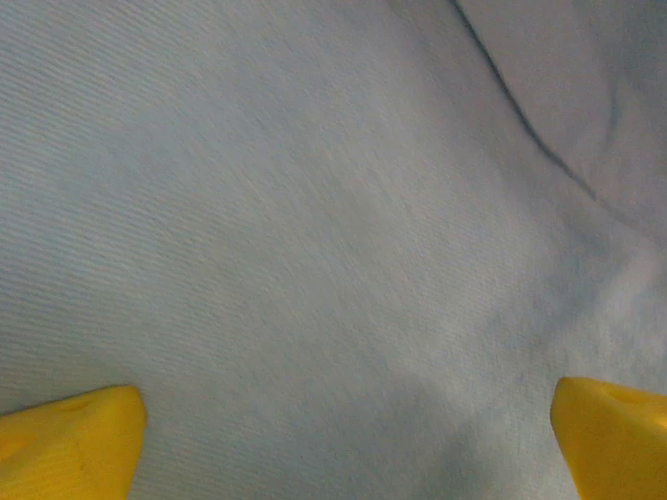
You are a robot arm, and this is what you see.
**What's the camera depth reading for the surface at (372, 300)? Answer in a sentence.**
From the lens, the surface at (372, 300) is about 11.8 centimetres away.

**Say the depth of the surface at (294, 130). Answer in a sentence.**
In this image, the depth of the surface at (294, 130) is roughly 10.4 centimetres.

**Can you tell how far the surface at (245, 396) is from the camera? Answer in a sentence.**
The camera sees the surface at (245, 396) at a depth of 10.9 centimetres.

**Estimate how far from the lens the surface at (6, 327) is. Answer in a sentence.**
Judging by eye, the surface at (6, 327) is 8.8 centimetres from the camera.

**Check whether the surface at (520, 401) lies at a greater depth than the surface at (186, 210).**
yes

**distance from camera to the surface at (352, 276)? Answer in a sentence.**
The estimated depth of the surface at (352, 276) from the camera is 11.5 centimetres.

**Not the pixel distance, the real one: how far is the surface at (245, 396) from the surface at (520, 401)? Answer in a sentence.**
The real-world distance between the surface at (245, 396) and the surface at (520, 401) is approximately 8.8 centimetres.

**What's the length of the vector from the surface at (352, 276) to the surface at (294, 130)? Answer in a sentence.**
The 3D distance between the surface at (352, 276) and the surface at (294, 130) comes to 4.2 centimetres.

